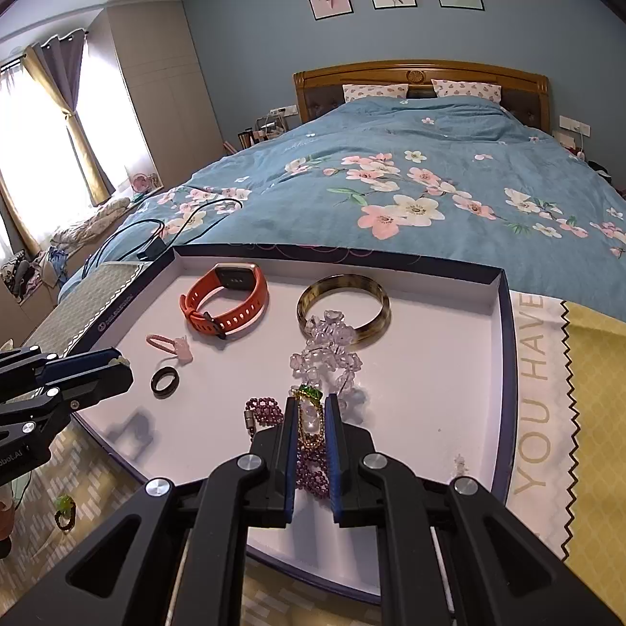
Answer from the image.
The orange watch at (241, 277) has a depth from the camera of 22.7 cm.
In reality, the orange watch at (241, 277) is 6.5 cm wide.
